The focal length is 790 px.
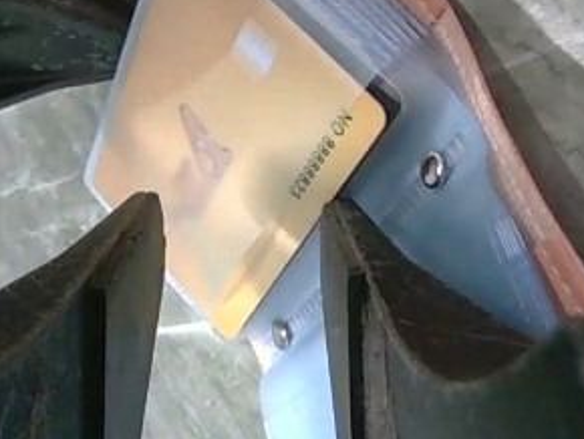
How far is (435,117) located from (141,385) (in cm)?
6.8

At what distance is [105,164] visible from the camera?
0.622ft

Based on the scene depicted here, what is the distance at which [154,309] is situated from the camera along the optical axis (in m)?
0.148

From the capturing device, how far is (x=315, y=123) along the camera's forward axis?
0.143 m

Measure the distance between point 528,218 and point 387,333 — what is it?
0.060 m

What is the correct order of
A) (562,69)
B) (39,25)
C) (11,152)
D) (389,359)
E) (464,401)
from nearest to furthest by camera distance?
1. (464,401)
2. (389,359)
3. (562,69)
4. (39,25)
5. (11,152)

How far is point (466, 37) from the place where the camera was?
13.9 centimetres

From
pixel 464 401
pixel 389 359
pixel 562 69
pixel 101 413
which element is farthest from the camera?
pixel 562 69

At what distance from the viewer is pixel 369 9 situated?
0.442 feet

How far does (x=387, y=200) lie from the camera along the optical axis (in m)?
0.152

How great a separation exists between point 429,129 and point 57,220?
16.1 cm

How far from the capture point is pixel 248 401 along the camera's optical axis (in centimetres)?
21.7

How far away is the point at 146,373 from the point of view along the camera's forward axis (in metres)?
0.141

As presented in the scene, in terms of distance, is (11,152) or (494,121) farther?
(11,152)

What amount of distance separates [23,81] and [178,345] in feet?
0.297

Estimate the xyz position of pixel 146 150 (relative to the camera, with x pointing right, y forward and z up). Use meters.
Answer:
(-0.033, 0.177, 0.016)

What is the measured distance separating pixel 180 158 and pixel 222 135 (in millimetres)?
16

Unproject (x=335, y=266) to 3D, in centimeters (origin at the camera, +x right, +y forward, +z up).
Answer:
(0.6, 12.0, -0.7)

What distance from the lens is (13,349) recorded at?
78 mm

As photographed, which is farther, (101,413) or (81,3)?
(81,3)

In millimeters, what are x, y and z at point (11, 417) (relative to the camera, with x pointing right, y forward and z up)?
(-24, 69, -17)

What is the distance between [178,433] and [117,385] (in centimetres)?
14.0

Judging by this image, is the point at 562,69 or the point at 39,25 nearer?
the point at 562,69
